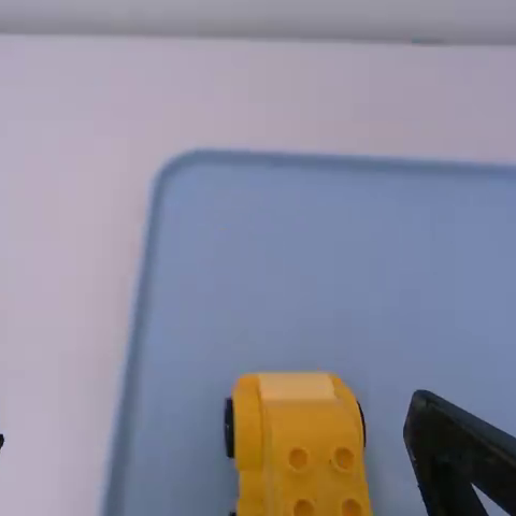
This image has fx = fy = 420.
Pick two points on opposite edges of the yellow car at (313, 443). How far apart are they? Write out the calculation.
Real span ≈ 5.5 cm
Edge pixels: (232, 443), (363, 443)
Span in pixels = 363 - 232 = 131 px
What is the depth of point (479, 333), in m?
0.230
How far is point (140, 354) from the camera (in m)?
0.230
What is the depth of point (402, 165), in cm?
28.2
